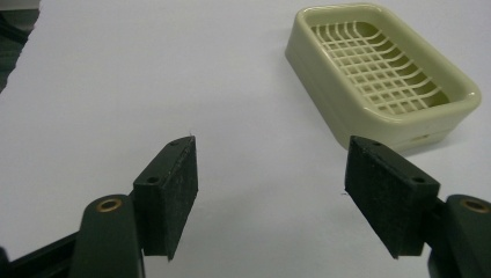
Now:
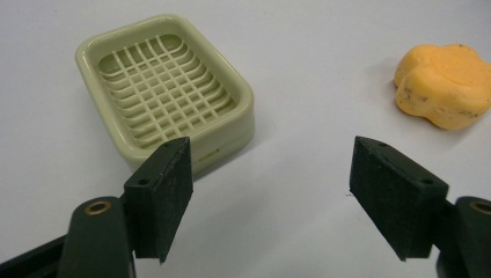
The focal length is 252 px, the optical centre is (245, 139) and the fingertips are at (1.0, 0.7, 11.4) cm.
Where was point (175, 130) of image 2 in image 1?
[386, 106]
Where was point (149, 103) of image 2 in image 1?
[356, 77]
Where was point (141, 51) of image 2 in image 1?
[338, 31]
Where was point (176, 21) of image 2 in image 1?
[380, 11]
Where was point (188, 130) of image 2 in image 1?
[398, 109]
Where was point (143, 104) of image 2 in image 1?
[350, 76]
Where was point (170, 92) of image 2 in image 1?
[374, 72]
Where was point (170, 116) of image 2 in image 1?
[380, 93]
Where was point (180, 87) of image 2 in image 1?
[382, 70]
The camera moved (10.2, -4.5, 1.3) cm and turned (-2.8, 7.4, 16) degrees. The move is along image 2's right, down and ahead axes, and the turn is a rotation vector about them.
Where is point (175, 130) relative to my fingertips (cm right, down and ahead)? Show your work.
Match in image 1: (386, 106)
Lens distortion: small
Without the rotation = (386, 106) rotated by (2.8, -7.4, -16) degrees = (332, 64)
Parallax in x = 332 − 175 = 157 px
Pixels from centre = 332 − 245 = 87 px
Depth = (focal length × move right − pixels from centre × move ahead) / parallax = (252 × 10.2 − 87 × 1.3) / 157 = (2570.4 − 113.1) / 157 = 2457.3 / 157 = 15.7 cm
Right of the camera = (x − centre x) × depth / focal length = (175 − 245) × 15.7 / 252 = -4.4 cm
Down from the camera = (y − centre y) × depth / focal length = (130 − 139) × 15.7 / 252 = -0.6 cm
From the fingertips = (right, down, depth) − fingertips = (-4.4, -0.6, 15.7) − (1.0, 0.7, 11.4) = (-5.4, -1.3, 4.3) cm
If I closed now, would that point be between the fingertips? no
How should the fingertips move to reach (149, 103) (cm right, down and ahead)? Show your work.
Match in image 1: (356, 77)
Lens distortion: small
Without the rotation = (356, 77) rotated by (2.8, -7.4, -16) degrees = (299, 44)
Parallax in x = 299 − 149 = 150 px
Pixels from centre = 299 − 245 = 54 px
Depth = (focal length × move right − pixels from centre × move ahead) / parallax = (252 × 10.2 − 54 × 1.3) / 150 = (2570.4 − 70.2) / 150 = 2500.2 / 150 = 16.7 cm
Right of the camera = (x − centre x) × depth / focal length = (149 − 245) × 16.7 / 252 = -6.4 cm
Down from the camera = (y − centre y) × depth / focal length = (103 − 139) × 16.7 / 252 = -2.4 cm
From the fingertips = (right, down, depth) − fingertips = (-6.4, -2.4, 16.7) − (1.0, 0.7, 11.4) = (-7.4, -3.1, 5.3) cm
If I closed now, would that point be between the fingertips? no
